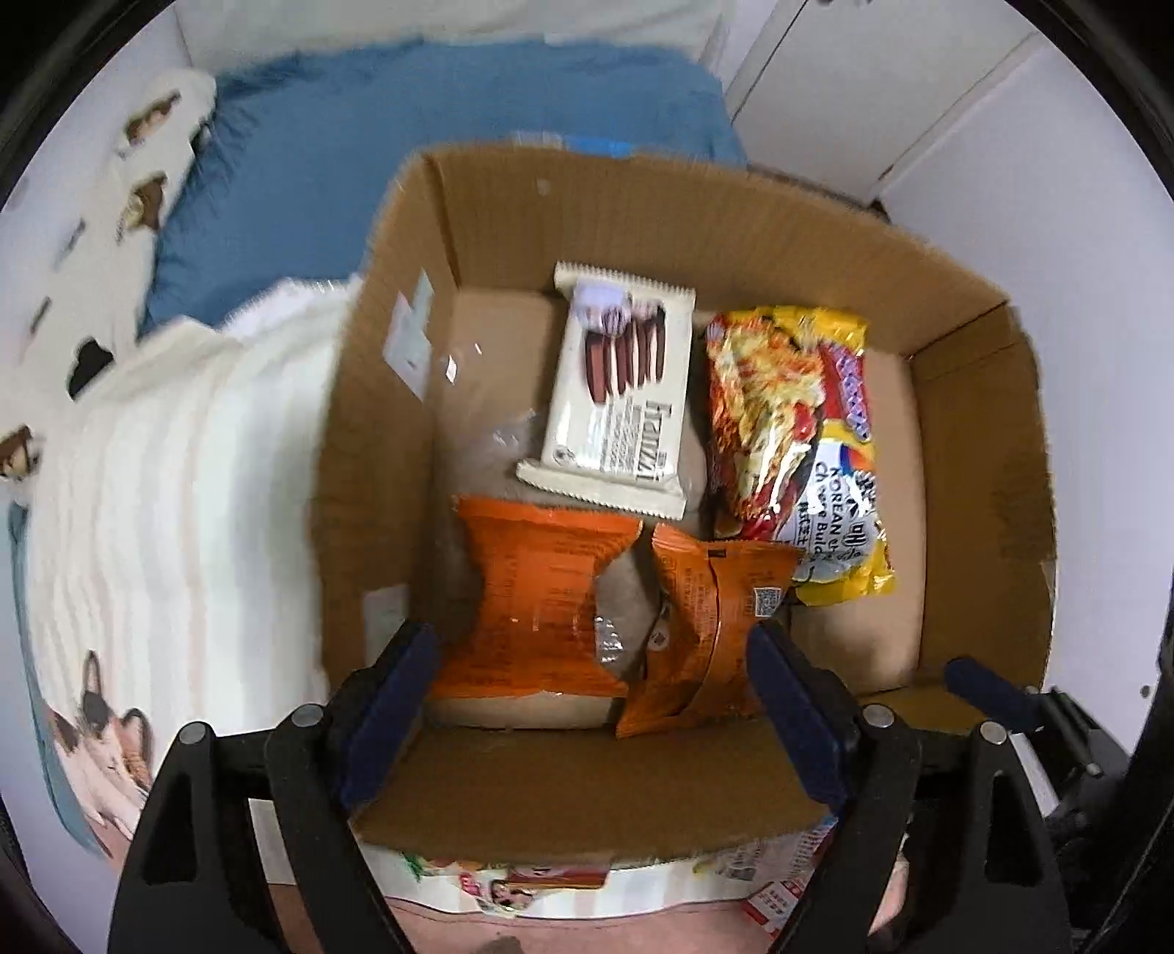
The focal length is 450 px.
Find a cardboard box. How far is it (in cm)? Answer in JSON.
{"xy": [486, 220], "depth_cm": 16.5}
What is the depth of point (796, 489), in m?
0.192
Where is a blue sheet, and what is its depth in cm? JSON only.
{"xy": [279, 207], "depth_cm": 50.4}
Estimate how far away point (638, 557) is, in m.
0.209
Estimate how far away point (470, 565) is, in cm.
20.1
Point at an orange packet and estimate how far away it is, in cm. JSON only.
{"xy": [540, 561], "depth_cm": 18.6}
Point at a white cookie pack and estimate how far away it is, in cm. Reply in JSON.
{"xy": [617, 405], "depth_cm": 19.2}
